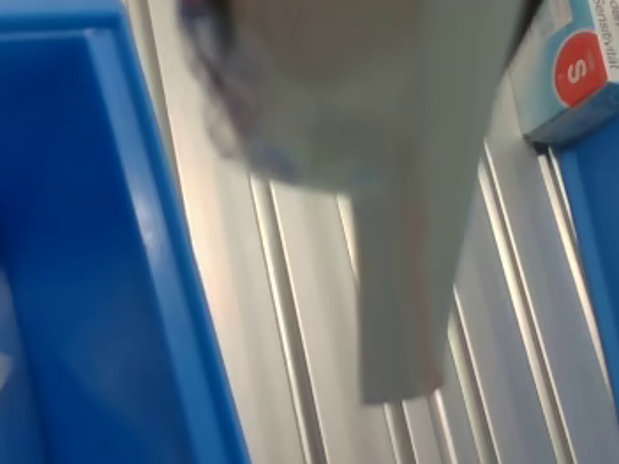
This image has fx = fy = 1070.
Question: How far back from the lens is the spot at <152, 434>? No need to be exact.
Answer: 29 cm.

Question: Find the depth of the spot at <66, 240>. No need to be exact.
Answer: 32 cm.

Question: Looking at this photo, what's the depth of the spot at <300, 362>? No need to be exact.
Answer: 42 cm.

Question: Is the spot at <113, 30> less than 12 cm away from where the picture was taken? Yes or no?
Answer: No.

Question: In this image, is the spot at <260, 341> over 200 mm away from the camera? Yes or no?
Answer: Yes.

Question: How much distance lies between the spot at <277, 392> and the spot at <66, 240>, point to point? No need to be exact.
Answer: 13 cm.

